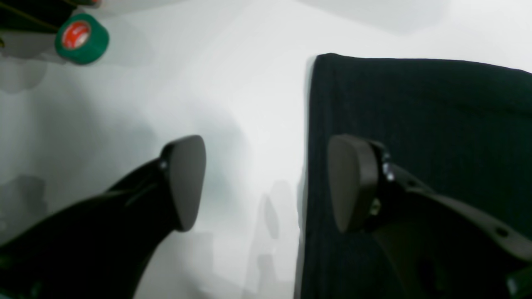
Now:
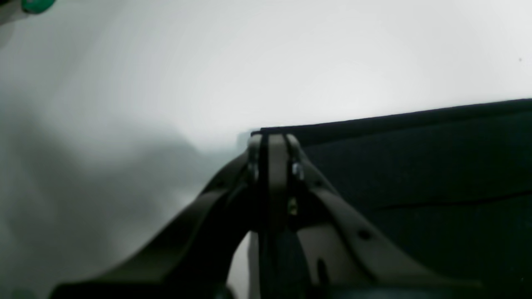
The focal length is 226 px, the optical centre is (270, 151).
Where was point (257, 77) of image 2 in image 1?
[290, 179]
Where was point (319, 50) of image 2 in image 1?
hidden
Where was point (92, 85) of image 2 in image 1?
[119, 152]
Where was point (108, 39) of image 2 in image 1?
[143, 108]
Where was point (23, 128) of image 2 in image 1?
[45, 183]
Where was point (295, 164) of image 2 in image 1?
on the gripper
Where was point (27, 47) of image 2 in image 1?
[64, 100]
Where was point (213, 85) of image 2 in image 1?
[241, 179]
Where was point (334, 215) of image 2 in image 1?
on the gripper
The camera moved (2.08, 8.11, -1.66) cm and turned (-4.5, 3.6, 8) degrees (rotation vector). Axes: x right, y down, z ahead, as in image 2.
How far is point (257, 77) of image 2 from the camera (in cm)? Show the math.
Same point in image 1: (290, 179)
Lens distortion: small
Without the rotation = (290, 179) rotated by (4.5, -3.6, -8) degrees = (278, 159)
Parallax in y = 159 − 77 = 82 px
Pixels from centre = 159 − 151 = 8 px
Depth = (focal length × move down − pixels from centre × move ahead) ÷ parallax = (226 × 8.11 − 8 × (-1.66)) ÷ 82 = (1832.86 − (-13.28)) ÷ 82 = 1846.14 ÷ 82 = 22.5 cm
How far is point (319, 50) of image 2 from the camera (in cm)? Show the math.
Same point in image 1: hidden, so can't triangulate
Depth ≈ 21.7 cm
